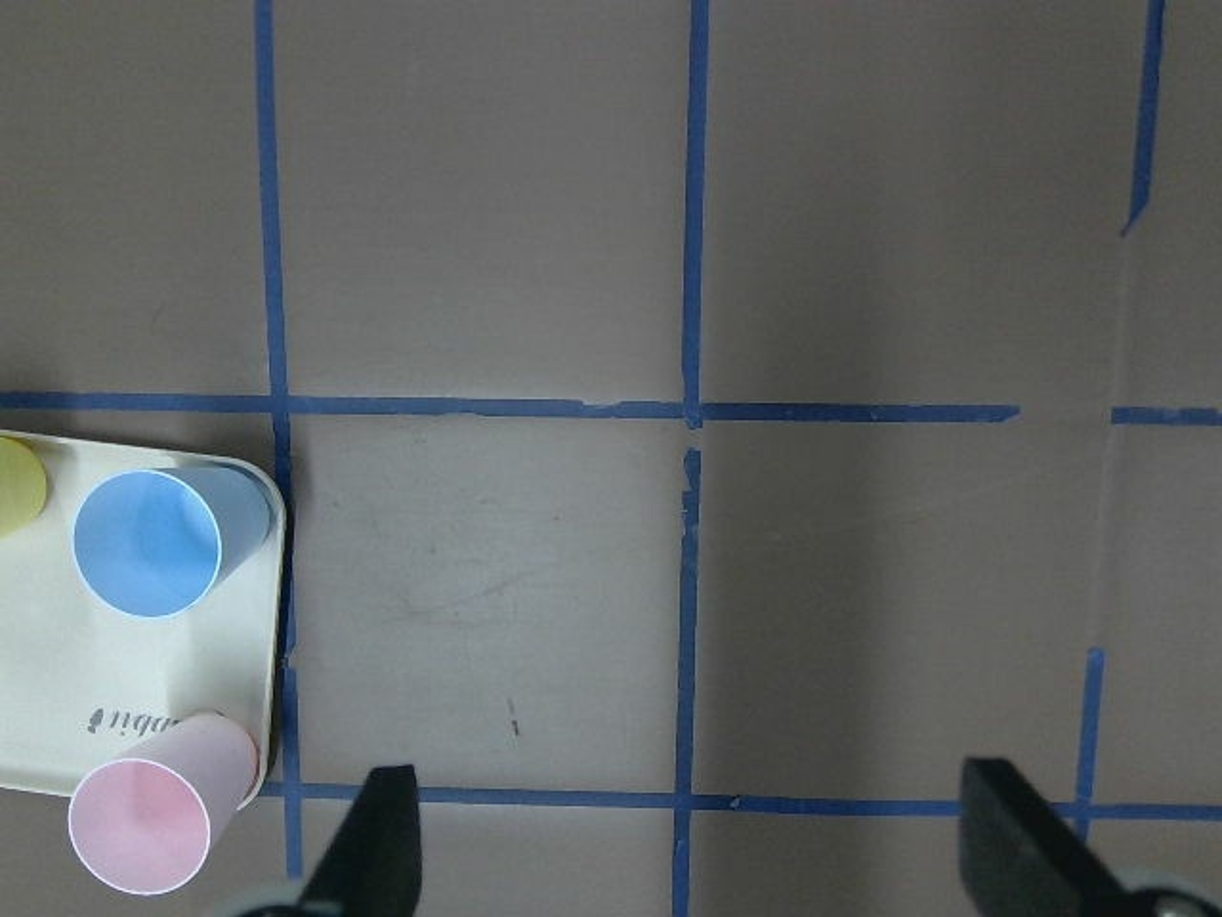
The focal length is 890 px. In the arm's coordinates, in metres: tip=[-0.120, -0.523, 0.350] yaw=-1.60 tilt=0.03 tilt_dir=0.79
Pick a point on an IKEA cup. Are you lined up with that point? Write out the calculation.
IKEA cup: pixel (163, 533)
Going straight down, the gripper lands at: (657, 505)
Gap right in the picture ≈ -0.281 m
Gap up in the picture ≈ -0.009 m
Picture right, in the arm's axes = (cos(yaw), sin(yaw)) = (cos(-1.60), sin(-1.60)) = (-0.029, -1.000)
Picture up, in the arm's axes = (-sin(yaw), cos(yaw)) = (1.000, -0.029)
Move = gap right × picture right + gap up × picture up = -0.281 × (-0.029, -1.000) + (-0.009) × (1.000, -0.029) = (-0.001, 0.281) m
Goal = tip + move = (-0.120, -0.523) + (-0.001, 0.281) = (-0.121, -0.242) m
Length of the move = √((-0.001)² + 0.281²) = 0.281 m
Lined up (within 0.02 m)? 0.281 ≥ 0.02, so no
